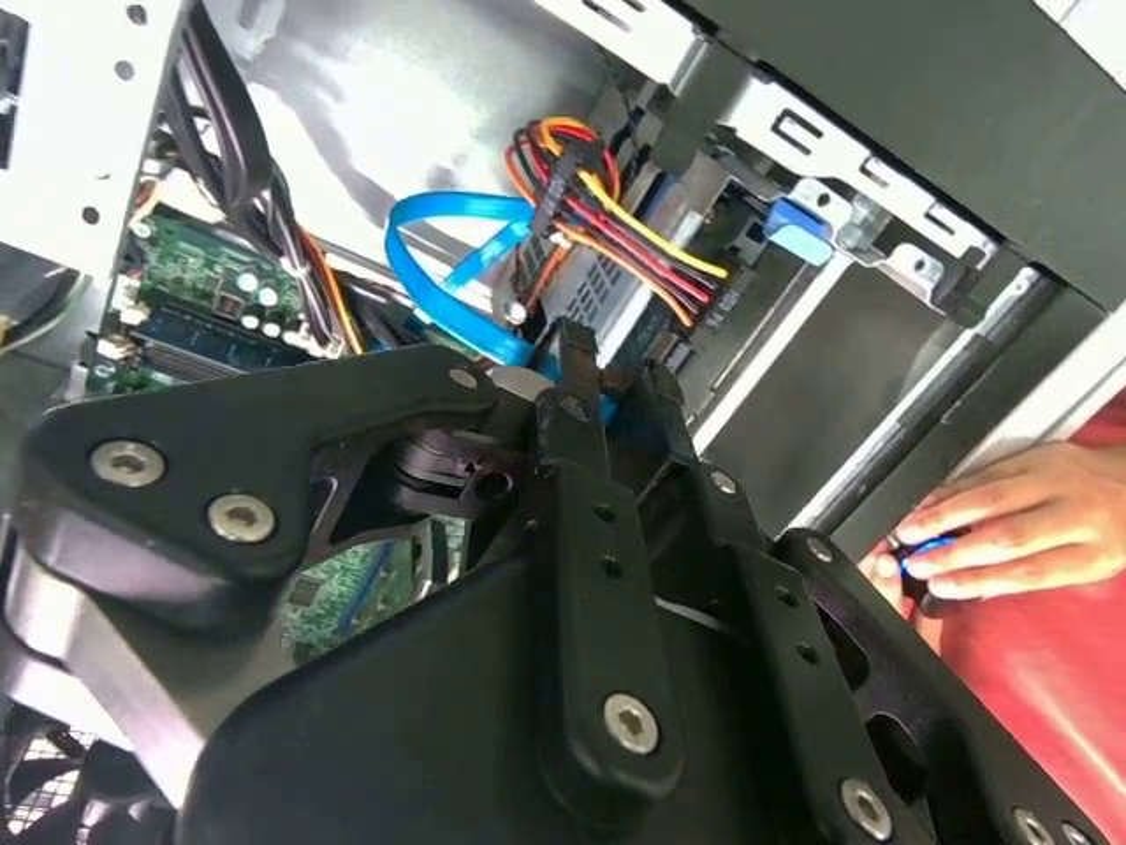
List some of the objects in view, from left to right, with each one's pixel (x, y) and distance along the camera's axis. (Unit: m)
1. green circuit board: [104, 379]; 0.315 m
2. green circuit board: [185, 261]; 0.291 m
3. black cable bundle: [245, 182]; 0.188 m
4. green circuit board: [359, 588]; 0.406 m
5. blue flat cable: [474, 330]; 0.161 m
6. blue flat cable: [479, 261]; 0.257 m

